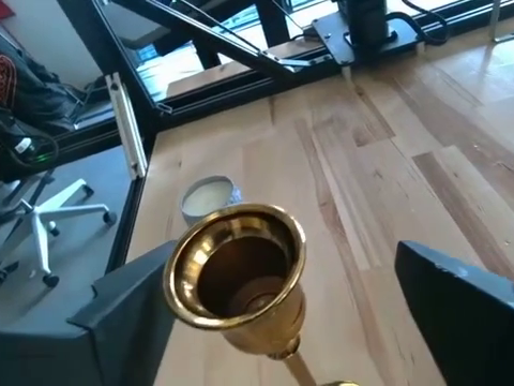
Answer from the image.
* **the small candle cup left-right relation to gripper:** left
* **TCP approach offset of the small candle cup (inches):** 9.5
